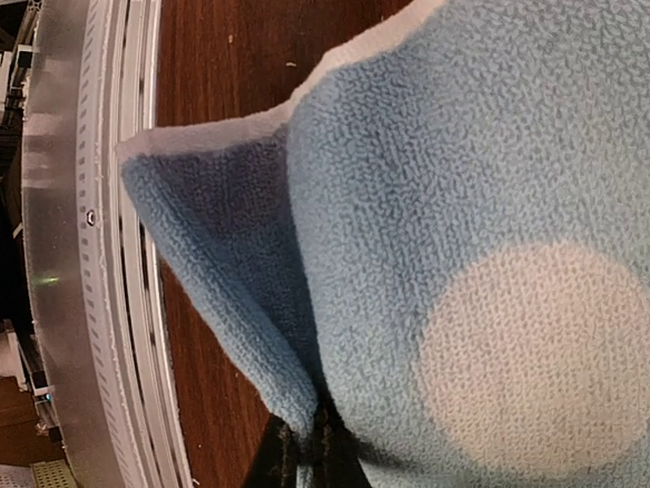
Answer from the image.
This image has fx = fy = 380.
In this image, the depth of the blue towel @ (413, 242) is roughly 6.1 centimetres.
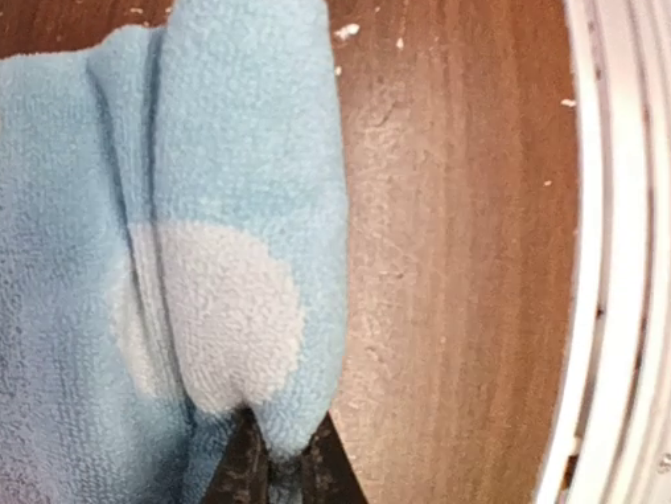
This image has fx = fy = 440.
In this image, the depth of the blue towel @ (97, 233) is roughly 9.2 centimetres.
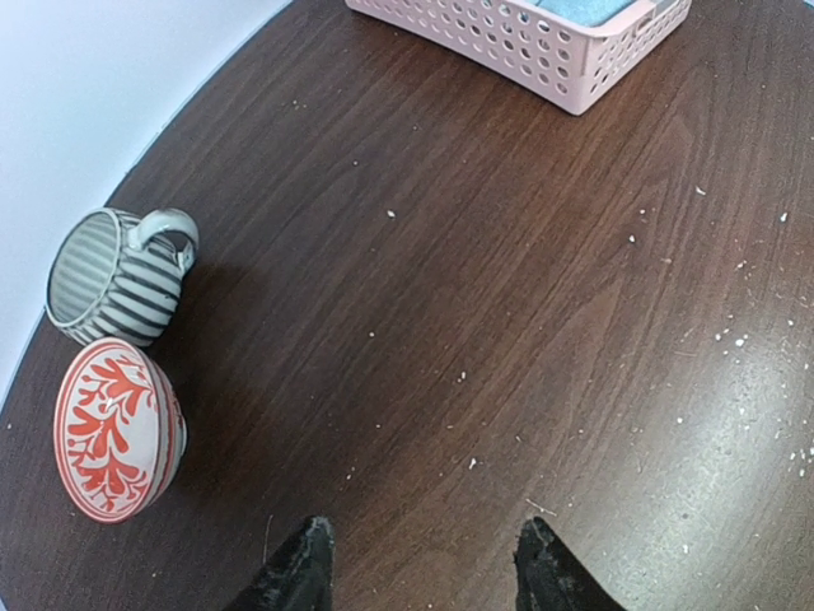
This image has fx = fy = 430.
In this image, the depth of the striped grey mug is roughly 21.7 centimetres.
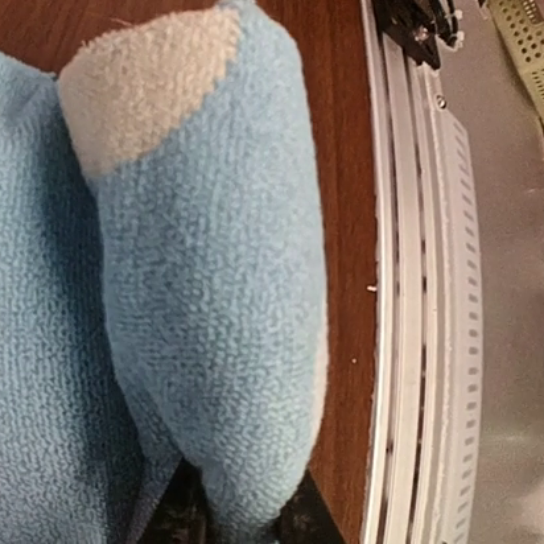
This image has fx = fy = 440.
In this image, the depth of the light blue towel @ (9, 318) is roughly 7.9 centimetres.
